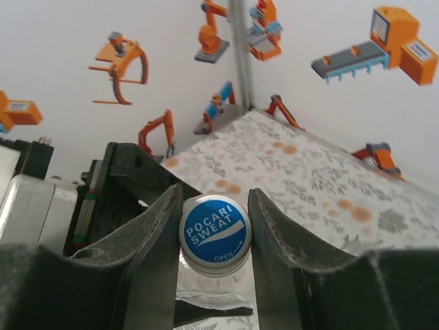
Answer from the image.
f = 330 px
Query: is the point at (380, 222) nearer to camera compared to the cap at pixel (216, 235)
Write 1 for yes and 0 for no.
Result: 0
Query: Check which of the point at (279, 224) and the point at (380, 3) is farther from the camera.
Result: the point at (380, 3)
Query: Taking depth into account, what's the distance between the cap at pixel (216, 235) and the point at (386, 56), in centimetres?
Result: around 67.7cm
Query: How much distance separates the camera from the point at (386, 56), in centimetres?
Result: around 65.3cm
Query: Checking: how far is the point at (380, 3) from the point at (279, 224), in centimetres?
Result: around 67.3cm
